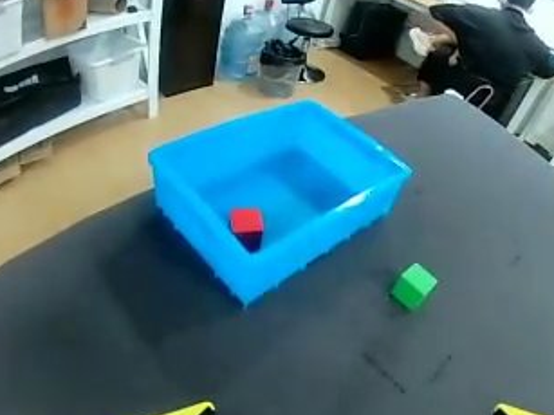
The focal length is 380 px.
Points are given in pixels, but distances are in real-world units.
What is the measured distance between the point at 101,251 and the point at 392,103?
2.332 metres

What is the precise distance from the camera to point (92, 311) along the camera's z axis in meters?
0.304

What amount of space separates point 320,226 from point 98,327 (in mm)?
212

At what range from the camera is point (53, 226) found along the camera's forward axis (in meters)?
1.271

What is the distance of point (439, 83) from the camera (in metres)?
1.889

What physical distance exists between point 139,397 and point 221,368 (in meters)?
0.071

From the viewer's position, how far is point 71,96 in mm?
1522

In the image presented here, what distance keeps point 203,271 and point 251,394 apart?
0.417 ft

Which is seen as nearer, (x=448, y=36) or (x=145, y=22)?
(x=145, y=22)

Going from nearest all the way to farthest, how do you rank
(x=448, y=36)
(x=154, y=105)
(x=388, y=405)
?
(x=388, y=405), (x=154, y=105), (x=448, y=36)

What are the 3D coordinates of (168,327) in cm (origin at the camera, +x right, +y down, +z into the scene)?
(-9.5, 9.7, 30.4)

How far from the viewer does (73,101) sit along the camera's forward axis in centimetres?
154.0

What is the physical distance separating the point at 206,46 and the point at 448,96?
1.523 m

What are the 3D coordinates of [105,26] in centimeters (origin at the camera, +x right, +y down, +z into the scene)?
(-73.3, -76.3, 133.5)

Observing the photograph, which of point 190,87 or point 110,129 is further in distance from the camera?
point 190,87

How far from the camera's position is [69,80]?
150.4 cm

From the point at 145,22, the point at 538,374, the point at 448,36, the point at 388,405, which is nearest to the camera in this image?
the point at 388,405

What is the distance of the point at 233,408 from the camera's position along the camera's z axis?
10.11 inches

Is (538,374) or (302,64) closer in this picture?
(538,374)

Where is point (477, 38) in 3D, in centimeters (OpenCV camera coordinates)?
(92.4, -88.4, 156.5)

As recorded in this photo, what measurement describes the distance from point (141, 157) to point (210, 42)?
0.779 meters

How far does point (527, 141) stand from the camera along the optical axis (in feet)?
8.359

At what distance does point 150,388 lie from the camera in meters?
0.259
